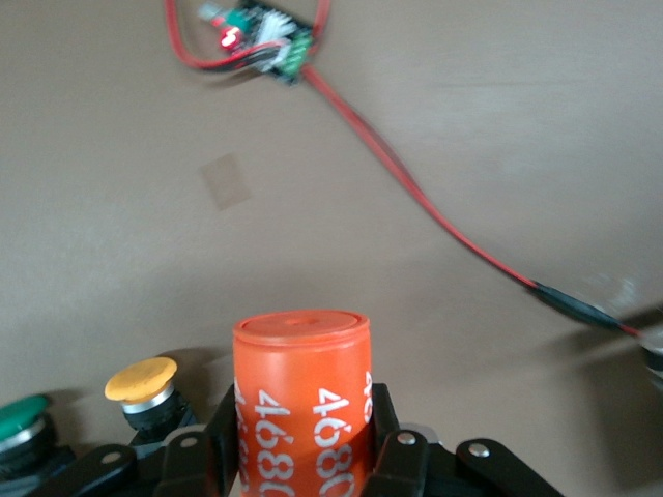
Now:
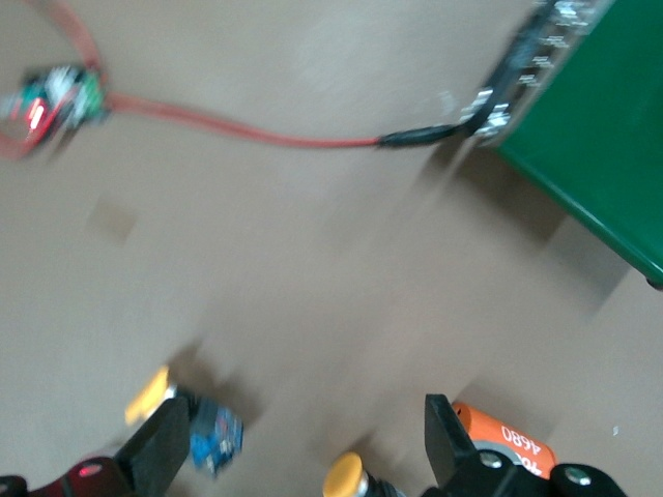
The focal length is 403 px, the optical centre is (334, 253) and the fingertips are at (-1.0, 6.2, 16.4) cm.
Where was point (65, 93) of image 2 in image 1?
[273, 39]
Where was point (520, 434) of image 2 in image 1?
out of view
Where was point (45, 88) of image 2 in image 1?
[257, 21]
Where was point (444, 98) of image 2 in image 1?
[625, 288]
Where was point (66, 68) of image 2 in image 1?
[286, 18]
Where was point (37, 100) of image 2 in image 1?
[236, 29]
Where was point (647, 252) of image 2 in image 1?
out of view
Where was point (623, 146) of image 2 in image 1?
out of view
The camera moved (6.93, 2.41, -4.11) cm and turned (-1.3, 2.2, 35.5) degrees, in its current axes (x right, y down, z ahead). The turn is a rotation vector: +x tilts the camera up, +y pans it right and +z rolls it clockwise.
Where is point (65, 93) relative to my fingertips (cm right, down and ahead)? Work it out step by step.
Same point in image 1: (273, 39)
Lens distortion: small
Without the rotation = (273, 39) rotated by (1.3, -2.2, -35.5) degrees = (139, 107)
Disparity in x = 139 − 65 = 74 px
Pixels from centre = 139 − 334 = -195 px
Depth = (focal length × move right − pixels from centre × move ahead) ÷ disparity = (403 × 6.93 − (-195) × (-4.11)) ÷ 74 = (2792.79 − 801.45) ÷ 74 = 1991.34 ÷ 74 = 26.9 cm
Right of the camera ≈ -18.2 cm
Down from the camera ≈ -10.8 cm
Offset = (right, down, depth) − fingertips = (-18.2, -10.8, 26.9) − (-1.0, 6.2, 16.4) = (-17.2, -17.0, 10.5) cm
Is that point where the fingertips would close? no
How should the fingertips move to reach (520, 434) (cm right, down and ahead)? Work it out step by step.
Same point in image 1: out of view, so can't triangulate
Depth ≈ 30.3 cm
Right of the camera ≈ 14.1 cm
Down from the camera ≈ 13.8 cm
Offset = (right, down, depth) − fingertips = (14.1, 13.8, 30.3) − (-1.0, 6.2, 16.4) = (15.1, 7.6, 13.9) cm
Is that point where the fingertips would close? no
